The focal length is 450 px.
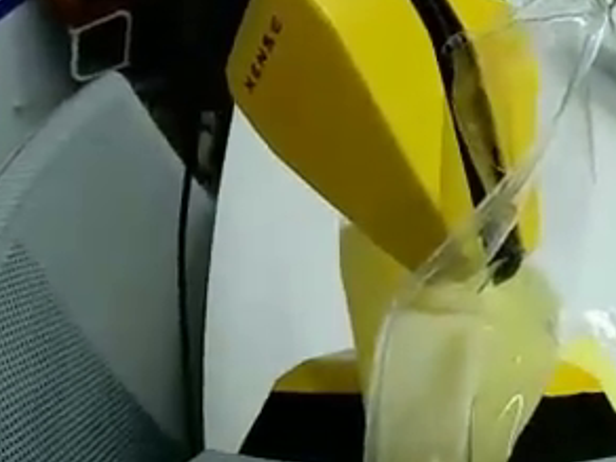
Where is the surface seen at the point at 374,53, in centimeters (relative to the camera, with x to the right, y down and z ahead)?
(0.8, -2.2, 5.2)

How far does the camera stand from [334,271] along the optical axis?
37.6cm

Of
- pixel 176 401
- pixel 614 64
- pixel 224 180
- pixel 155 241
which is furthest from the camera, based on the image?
pixel 614 64

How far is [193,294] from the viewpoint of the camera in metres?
0.378

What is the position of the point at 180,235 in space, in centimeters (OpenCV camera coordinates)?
(-11.4, 0.7, 38.6)

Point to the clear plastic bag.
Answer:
(492, 226)

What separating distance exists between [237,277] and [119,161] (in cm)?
13.5

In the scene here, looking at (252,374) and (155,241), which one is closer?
(252,374)

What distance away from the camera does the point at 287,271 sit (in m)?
0.379

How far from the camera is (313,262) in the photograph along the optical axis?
38.4 cm

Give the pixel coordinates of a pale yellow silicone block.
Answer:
(441, 395)

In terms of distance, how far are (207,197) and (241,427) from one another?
0.779 ft

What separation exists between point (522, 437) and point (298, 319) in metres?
0.283

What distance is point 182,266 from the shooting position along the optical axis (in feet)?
1.241

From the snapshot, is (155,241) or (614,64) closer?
(155,241)

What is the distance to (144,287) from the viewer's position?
328 millimetres

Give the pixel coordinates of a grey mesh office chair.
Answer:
(47, 351)

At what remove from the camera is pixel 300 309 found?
352 mm

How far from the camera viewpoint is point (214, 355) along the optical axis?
1.073 feet

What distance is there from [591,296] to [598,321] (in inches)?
1.06
